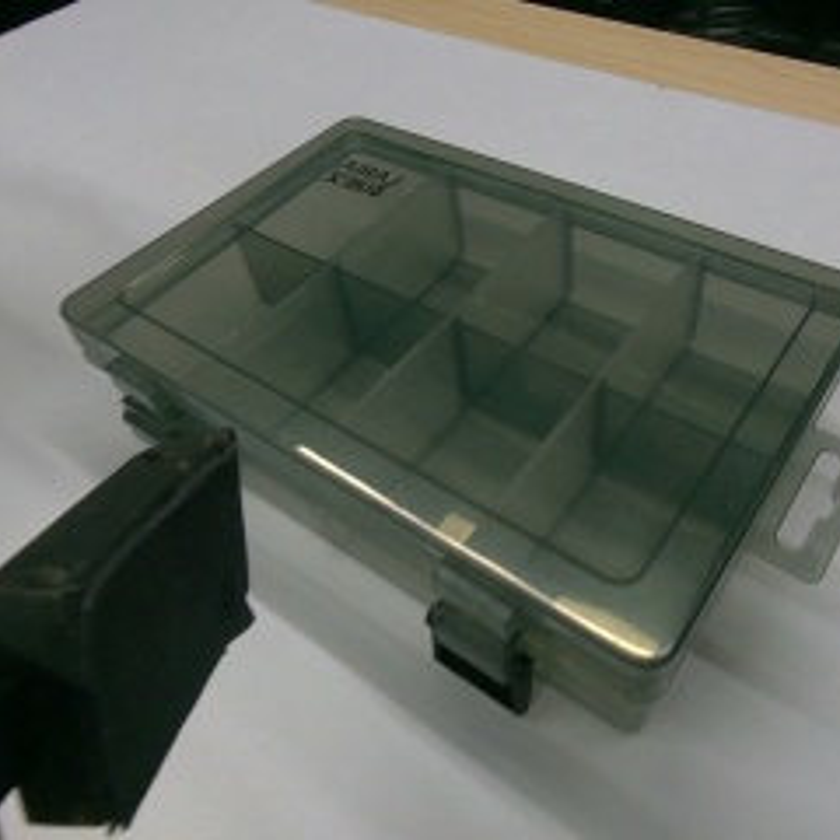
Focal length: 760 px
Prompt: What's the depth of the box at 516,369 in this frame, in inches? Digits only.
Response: 8.6

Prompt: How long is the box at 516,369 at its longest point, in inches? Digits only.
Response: 8.6

